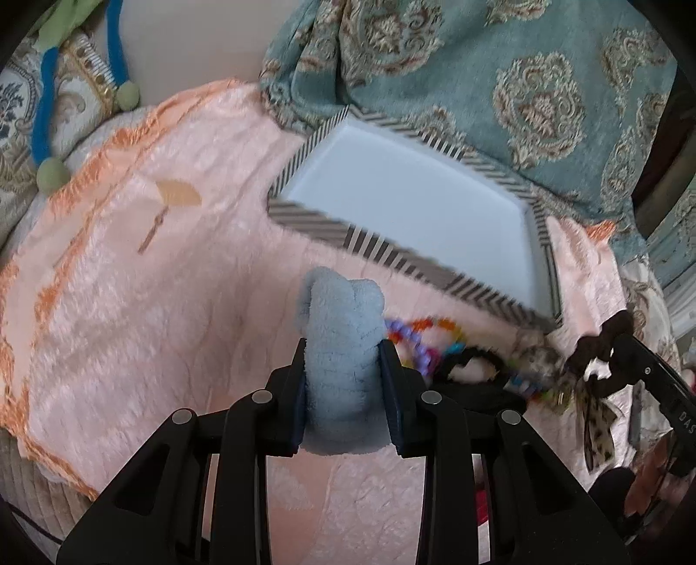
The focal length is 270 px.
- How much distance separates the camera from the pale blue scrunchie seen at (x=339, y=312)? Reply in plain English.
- The depth of the pale blue scrunchie seen at (x=339, y=312) is 102 mm.
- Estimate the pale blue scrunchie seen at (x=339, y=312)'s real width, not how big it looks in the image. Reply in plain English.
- The width of the pale blue scrunchie seen at (x=339, y=312) is 28 mm.
